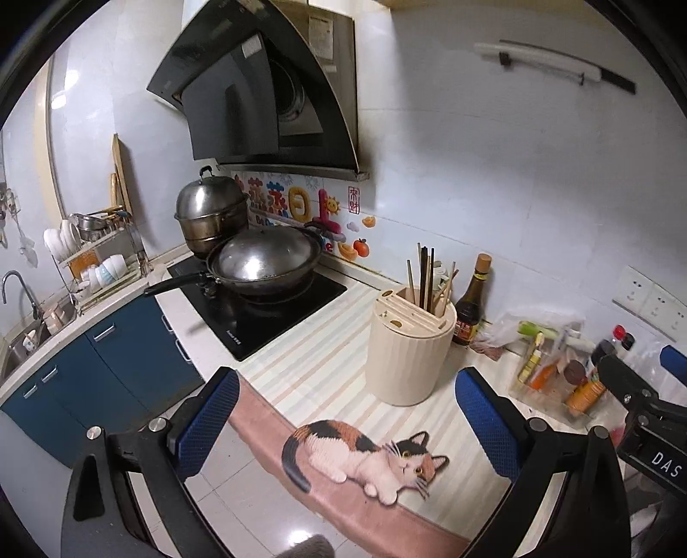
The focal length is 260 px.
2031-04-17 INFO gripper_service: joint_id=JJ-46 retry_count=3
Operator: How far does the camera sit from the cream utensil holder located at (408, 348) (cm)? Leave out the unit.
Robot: 38.7
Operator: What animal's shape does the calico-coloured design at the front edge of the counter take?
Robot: A cat
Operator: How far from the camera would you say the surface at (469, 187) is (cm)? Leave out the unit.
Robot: 49.2
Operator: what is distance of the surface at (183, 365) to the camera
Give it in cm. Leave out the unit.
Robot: 118.0
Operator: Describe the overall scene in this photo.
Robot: This is a home kitchen with pale walls, blue lower cabinets and a dark range hood. Cookware, bottles and utensils are set out along the worktop, with a sink and dish rack at the far left. Dark gripper fingers with blue pads reach in from the bottom of the view.
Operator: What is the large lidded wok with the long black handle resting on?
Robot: The wok is resting on the black cooktop.
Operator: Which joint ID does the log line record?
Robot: The log line records joint ID JJ-46.
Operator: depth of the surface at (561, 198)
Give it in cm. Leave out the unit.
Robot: 35.9
